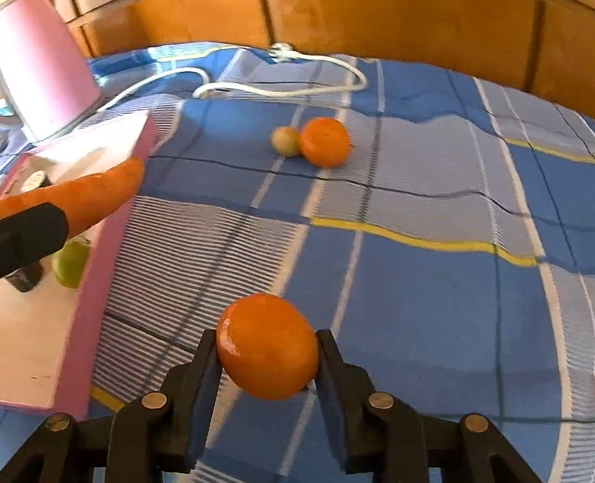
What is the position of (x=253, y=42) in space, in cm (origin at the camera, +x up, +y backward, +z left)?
(30.6, -43.2, 6.0)

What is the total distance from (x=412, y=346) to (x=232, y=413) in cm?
9.4

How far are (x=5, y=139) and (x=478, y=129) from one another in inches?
31.48

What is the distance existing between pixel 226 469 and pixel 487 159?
0.952ft

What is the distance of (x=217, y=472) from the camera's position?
0.12 m

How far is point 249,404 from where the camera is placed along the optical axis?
13.9 centimetres

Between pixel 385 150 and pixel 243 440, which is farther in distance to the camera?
pixel 385 150

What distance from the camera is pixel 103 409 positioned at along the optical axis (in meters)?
0.14

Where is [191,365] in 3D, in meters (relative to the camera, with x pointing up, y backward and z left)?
(-0.038, -0.090, 0.032)

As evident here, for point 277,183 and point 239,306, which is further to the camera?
point 277,183

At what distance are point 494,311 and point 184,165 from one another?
0.26 metres

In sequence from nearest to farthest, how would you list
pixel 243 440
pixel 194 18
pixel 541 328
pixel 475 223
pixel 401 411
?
pixel 401 411 → pixel 243 440 → pixel 541 328 → pixel 475 223 → pixel 194 18

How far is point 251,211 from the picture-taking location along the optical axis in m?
0.23

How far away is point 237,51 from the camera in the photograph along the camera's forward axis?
0.41 m

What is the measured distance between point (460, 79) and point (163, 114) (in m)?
0.36

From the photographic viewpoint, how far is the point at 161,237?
0.22 meters

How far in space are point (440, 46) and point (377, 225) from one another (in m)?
0.34

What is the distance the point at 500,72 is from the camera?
0.36 m

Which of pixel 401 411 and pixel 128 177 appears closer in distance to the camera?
pixel 401 411

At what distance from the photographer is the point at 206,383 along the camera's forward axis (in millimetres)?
88

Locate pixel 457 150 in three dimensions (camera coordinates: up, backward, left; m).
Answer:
(0.079, -0.251, -0.139)

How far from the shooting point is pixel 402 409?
73mm

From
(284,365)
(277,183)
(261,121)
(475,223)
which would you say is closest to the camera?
(284,365)
